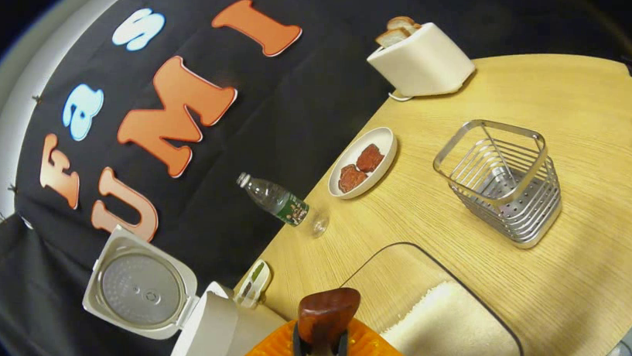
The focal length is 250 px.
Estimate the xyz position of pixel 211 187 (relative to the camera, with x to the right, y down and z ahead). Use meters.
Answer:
(-0.329, 0.028, 0.730)

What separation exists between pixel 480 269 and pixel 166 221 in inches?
34.58

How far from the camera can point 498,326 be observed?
13.3 centimetres

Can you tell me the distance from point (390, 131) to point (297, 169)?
0.34 metres

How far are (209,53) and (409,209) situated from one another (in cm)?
72.2

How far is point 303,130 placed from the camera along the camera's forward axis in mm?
728

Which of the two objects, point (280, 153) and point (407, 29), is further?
point (280, 153)

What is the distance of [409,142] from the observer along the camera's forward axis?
1.582ft

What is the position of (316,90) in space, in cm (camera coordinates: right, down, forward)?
(0.2, -30.1, 70.1)

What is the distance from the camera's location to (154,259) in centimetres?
39.7

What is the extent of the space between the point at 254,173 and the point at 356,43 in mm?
574

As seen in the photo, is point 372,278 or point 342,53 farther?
point 342,53

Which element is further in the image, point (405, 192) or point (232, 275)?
point (232, 275)

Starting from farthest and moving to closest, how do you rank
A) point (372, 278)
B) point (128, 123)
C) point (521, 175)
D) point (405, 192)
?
point (128, 123) → point (405, 192) → point (372, 278) → point (521, 175)

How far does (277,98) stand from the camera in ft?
2.26

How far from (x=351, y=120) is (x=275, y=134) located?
238 millimetres

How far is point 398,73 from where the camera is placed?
18.68 inches

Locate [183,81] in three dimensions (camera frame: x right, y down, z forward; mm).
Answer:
(-396, -347, 622)

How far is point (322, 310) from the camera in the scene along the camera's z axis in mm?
94

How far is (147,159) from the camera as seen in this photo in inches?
26.14

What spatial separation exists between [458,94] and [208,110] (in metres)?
0.65

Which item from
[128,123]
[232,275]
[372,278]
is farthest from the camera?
[232,275]

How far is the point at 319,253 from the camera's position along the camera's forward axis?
0.49m
